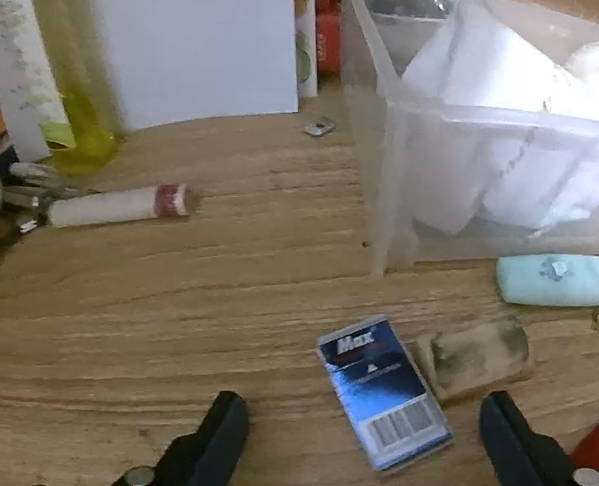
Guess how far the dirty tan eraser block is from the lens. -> Roughly 11.7 centimetres.
